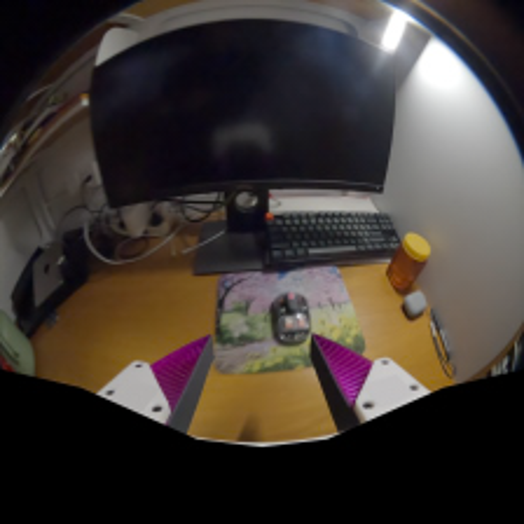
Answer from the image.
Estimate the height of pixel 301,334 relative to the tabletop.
Its height is 1.9 centimetres.

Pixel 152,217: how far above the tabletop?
Its height is 4.4 centimetres.

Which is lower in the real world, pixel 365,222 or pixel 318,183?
Pixel 365,222 is lower.

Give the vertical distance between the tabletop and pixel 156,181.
Its height is 21.6 centimetres.

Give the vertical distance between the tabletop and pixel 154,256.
It's 0.0 centimetres up.

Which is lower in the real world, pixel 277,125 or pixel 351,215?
Pixel 351,215 is lower.

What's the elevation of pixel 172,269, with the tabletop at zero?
Its height is 0.0 centimetres.

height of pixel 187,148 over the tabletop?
Its height is 26.3 centimetres.

